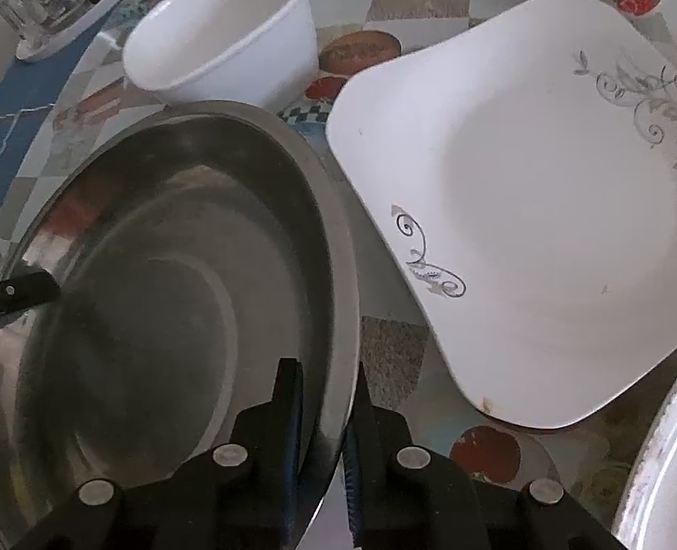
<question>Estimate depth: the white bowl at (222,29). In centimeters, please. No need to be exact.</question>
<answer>Somewhere near 25 cm.</answer>
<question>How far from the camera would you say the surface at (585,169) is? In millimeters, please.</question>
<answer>Close to 162 mm.</answer>
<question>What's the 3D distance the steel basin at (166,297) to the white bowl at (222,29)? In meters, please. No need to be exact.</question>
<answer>Straight line: 0.19 m.</answer>
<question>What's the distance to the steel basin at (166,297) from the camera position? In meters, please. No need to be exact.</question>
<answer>Looks like 0.18 m.</answer>
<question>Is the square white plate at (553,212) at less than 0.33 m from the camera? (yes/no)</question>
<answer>yes</answer>
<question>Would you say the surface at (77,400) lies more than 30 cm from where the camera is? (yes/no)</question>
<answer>no</answer>
